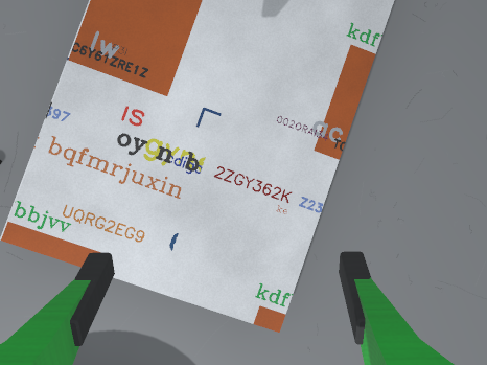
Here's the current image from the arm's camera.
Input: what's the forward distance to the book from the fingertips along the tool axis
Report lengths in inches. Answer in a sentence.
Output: The gripper's remaining advance to be level with the book is 4.7 inches.
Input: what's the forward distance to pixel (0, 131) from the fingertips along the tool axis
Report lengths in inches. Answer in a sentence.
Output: The gripper's remaining advance to be level with pixel (0, 131) is 5.3 inches.
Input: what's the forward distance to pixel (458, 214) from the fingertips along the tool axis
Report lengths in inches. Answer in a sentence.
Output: The gripper's remaining advance to be level with pixel (458, 214) is 5.3 inches.
